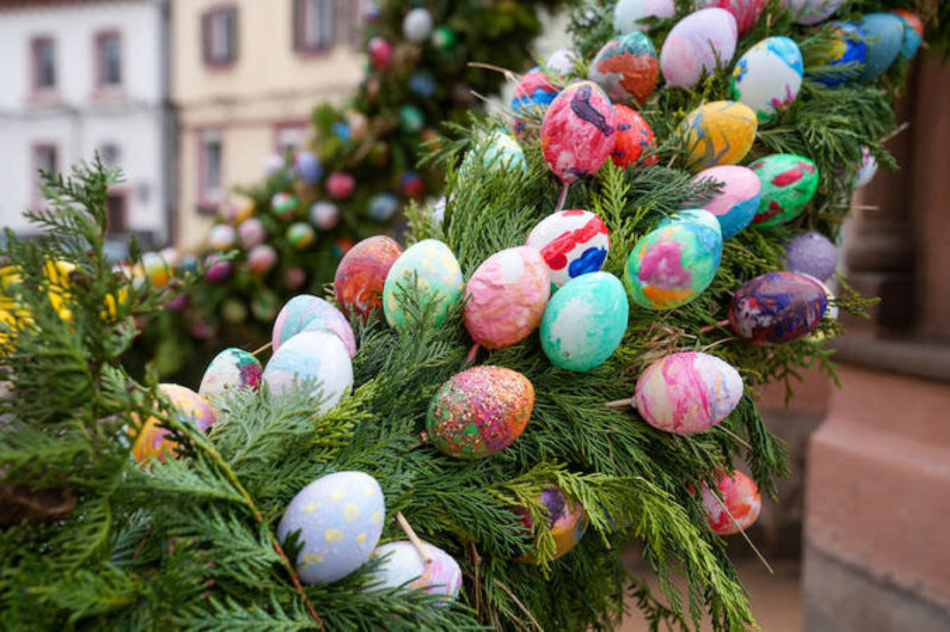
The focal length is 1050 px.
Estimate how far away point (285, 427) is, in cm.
49.7
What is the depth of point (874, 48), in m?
0.771
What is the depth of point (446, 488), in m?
0.551
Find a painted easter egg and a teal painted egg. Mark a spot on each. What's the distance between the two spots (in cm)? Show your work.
Painted easter egg: pixel (335, 525), depth ≈ 47.8 cm
Teal painted egg: pixel (585, 322), depth ≈ 56.5 cm
Difference across the image ≈ 15.4 cm
Depth difference = 56.5 - 47.8 = 8.7 cm
Straight-line distance = √(difference across the image² + depth difference²) = √(15.4² + 8.7²) = 17.7 cm
